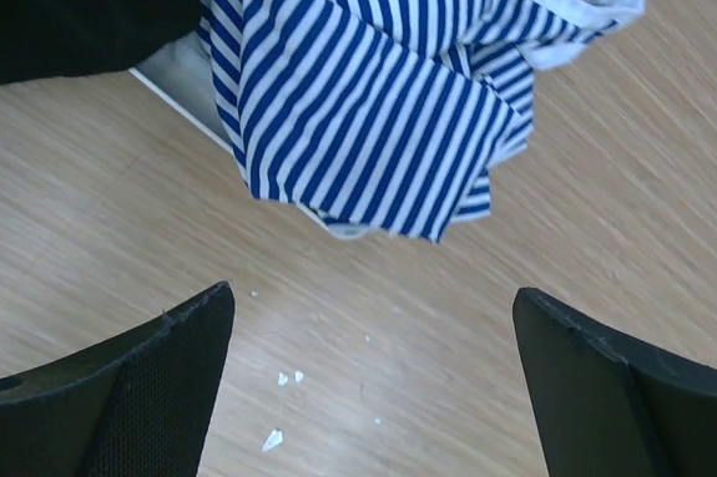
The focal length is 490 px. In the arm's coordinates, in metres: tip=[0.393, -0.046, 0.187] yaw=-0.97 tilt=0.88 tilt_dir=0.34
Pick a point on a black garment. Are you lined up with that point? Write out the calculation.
Black garment: pixel (79, 6)
Spot straight below the gripper: (300, 258)
Error right in the picture ≈ -0.108 m
Error up in the picture ≈ 0.125 m
Picture right, in the arm's axes = (cos(yaw), sin(yaw)) = (cos(-0.97), sin(-0.97)) = (0.565, -0.825)
Picture up, in the arm's axes = (-sin(yaw), cos(yaw)) = (0.825, 0.565)
Move = error right * picture right + error up * picture up = -0.108 * (0.565, -0.825) + 0.125 * (0.825, 0.565) = (0.042, 0.160) m
Target = tip + move = (0.393, -0.046) + (0.042, 0.160) = (0.435, 0.114) m
Length of the move = sqrt(0.042^2 + 0.160^2) = 0.165 m
Lined up (within 0.02 m)? 0.165 >= 0.02, so no
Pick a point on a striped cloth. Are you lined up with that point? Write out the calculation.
Striped cloth: pixel (372, 60)
Spot straight below the gripper: (300, 258)
Error right in the picture ≈ 0.022 m
Error up in the picture ≈ 0.100 m
Picture right, in the arm's axes = (cos(yaw), sin(yaw)) = (cos(-0.97), sin(-0.97)) = (0.565, -0.825)
Picture up, in the arm's axes = (-sin(yaw), cos(yaw)) = (0.825, 0.565)
Move = error right * picture right + error up * picture up = 0.022 * (0.565, -0.825) + 0.100 * (0.825, 0.565) = (0.095, 0.038) m
Target = tip + move = (0.393, -0.046) + (0.095, 0.038) = (0.488, -0.008) m
Length of the move = sqrt(0.095^2 + 0.038^2) = 0.102 m
Lined up (within 0.02 m)? 0.102 >= 0.02, so no
